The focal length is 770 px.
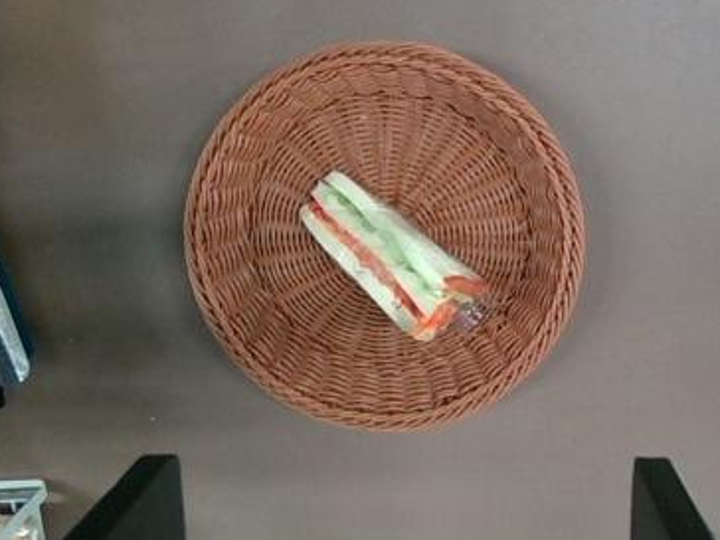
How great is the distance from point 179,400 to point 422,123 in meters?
0.314

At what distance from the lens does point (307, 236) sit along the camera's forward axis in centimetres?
61.4

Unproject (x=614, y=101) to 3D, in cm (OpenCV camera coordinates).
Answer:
(19.7, -13.1, 56.9)

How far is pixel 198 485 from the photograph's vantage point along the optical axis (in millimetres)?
703

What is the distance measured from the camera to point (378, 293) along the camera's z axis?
52.5 cm

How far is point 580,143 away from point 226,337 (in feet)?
1.017

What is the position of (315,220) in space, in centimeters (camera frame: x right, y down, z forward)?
(-3.1, -3.7, 57.5)

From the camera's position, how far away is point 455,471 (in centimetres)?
66.9

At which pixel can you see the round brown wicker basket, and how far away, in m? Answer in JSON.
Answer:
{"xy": [258, 333], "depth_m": 0.619}

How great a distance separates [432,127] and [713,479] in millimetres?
390

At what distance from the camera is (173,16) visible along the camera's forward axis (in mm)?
598

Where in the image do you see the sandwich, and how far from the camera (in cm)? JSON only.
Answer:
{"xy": [392, 256], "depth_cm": 52.5}

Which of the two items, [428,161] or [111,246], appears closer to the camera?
[428,161]

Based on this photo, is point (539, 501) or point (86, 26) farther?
point (539, 501)

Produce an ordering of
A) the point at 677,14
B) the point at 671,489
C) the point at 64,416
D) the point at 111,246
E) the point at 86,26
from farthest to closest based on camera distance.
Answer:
1. the point at 64,416
2. the point at 111,246
3. the point at 86,26
4. the point at 677,14
5. the point at 671,489

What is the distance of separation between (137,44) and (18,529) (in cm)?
41.4

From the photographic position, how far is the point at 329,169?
0.595 metres

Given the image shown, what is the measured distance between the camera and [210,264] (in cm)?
59.6

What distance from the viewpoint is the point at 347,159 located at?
0.594 meters
